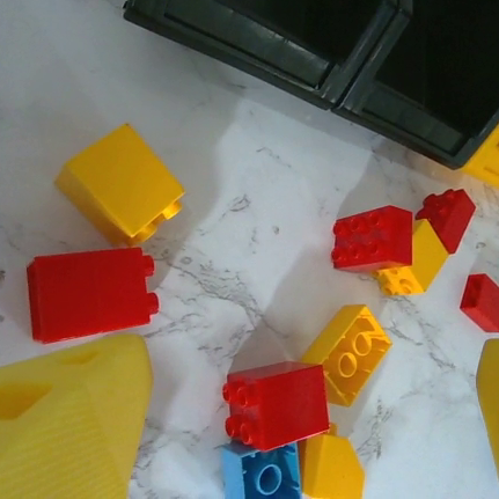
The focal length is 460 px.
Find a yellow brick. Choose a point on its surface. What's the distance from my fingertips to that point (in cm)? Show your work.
Where the fingertips would meet: at (314, 360), depth ≈ 9.5 cm
Yellow brick: at (117, 181), depth ≈ 18.5 cm
Ahead = object depth − fingertip depth = 18.5 − 9.5 = 9.0 cm
Right of the fingertips ≈ -8.0 cm
Down from the fingertips ≈ -4.5 cm
Total distance = √(ahead² + right² + down²) = √(9.0² + (-8.0)² + (-4.5)²) = 12.9 cm
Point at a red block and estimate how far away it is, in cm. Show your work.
Location: (277, 401)
Edges: (229, 415), (324, 396)
Size in pixels = √((324 − 229)² + (415 − 396)²) = 97 px
Real size ≈ 4.7 cm
Depth = focal length × real size / size in pixels = 460 × 4.7 / 97 = 22.3 cm
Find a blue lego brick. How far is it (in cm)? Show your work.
Location: (256, 475)
Edges: (224, 470), (299, 470)
Size in pixels = 299 − 224 = 75 px
Real size ≈ 3.6 cm
Depth = focal length × real size / size in pixels = 460 × 3.6 / 75 = 22.1 cm
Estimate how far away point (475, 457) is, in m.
0.330
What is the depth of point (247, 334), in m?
0.240
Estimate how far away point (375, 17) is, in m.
0.240
